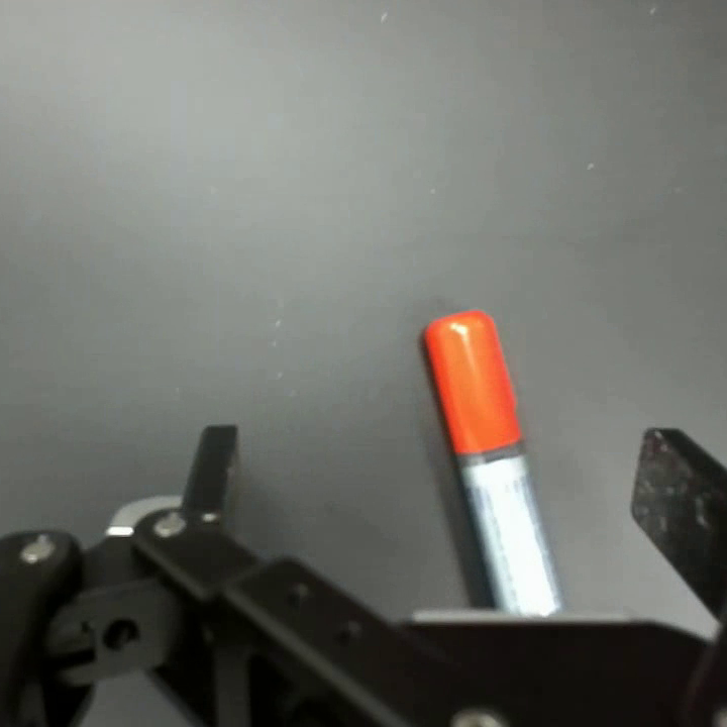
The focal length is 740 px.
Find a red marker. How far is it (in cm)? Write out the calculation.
Position in the image: (473, 380)
Edges: (461, 475), (524, 458)
Apparent size = sqrt((524 - 461)^2 + (475 - 458)^2) = 65 px
Physical size: about 1.7 cm
Distance = focal length * physical size / apparent size = 740 * 1.7 / 65 = 19.4 cm
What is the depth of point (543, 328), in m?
0.211
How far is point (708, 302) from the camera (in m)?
0.212
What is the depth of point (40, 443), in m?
0.206
